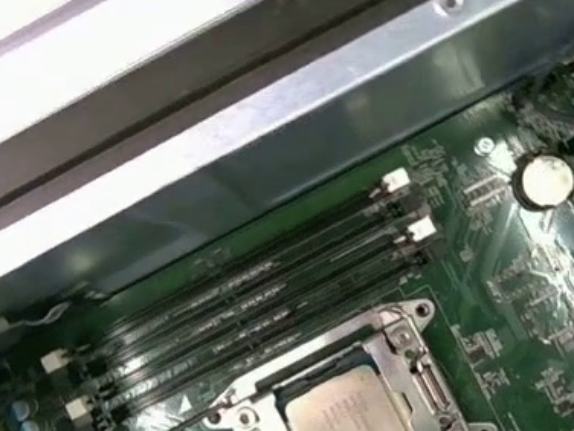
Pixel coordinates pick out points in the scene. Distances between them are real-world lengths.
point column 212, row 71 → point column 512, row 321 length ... 18 cm
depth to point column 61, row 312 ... 23 cm
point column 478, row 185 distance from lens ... 24 cm
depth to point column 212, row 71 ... 10 cm
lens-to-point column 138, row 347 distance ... 24 cm
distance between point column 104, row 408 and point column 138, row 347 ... 3 cm
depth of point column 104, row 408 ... 23 cm
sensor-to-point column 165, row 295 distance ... 24 cm
